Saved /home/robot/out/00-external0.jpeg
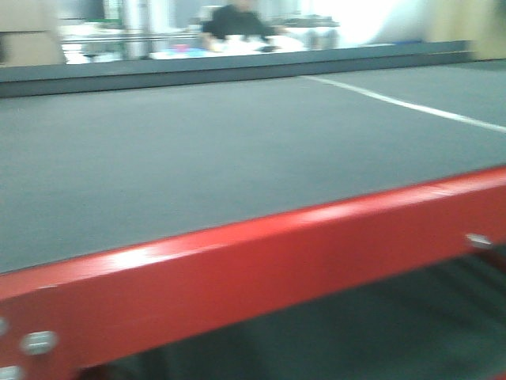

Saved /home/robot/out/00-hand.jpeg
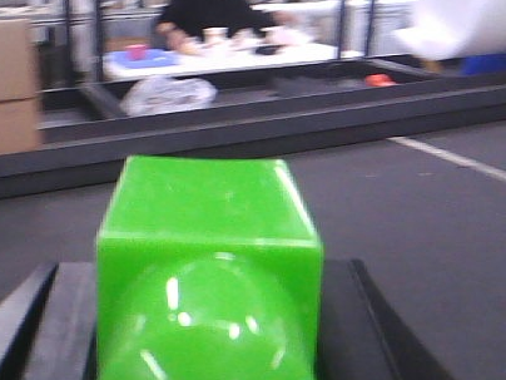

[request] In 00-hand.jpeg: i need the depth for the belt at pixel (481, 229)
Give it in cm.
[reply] 95.1 cm
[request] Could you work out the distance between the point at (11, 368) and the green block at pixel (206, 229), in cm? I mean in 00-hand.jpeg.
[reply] 3.4 cm
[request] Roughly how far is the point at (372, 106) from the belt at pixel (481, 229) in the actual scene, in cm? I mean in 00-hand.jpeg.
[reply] 44.7 cm
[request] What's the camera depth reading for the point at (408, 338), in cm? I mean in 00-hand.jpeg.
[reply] 10.4 cm
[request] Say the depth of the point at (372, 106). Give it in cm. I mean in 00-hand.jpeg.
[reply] 132.7 cm
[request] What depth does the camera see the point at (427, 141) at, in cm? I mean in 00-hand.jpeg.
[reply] 134.9 cm
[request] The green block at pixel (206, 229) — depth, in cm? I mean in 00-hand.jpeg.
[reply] 9.7 cm
